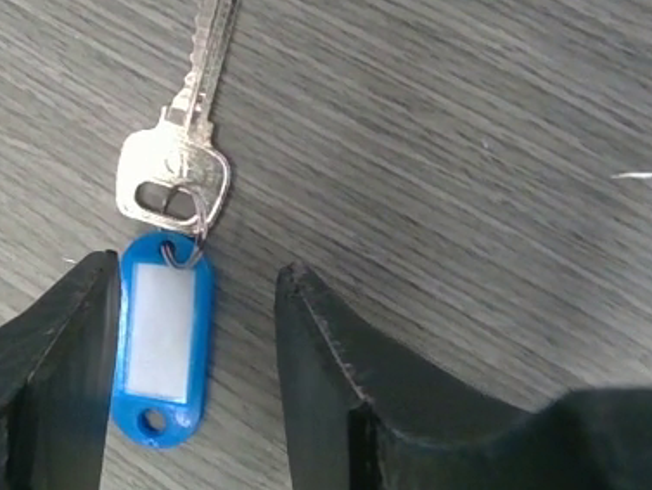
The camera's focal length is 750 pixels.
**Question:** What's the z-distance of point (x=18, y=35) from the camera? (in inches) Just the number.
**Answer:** 6.3

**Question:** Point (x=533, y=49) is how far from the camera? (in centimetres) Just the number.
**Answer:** 14.7

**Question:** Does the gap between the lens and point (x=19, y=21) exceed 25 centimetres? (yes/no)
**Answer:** no

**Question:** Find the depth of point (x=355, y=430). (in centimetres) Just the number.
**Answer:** 7.1

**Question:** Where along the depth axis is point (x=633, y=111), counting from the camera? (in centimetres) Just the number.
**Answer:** 14.6

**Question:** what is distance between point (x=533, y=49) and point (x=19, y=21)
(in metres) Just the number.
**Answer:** 0.110

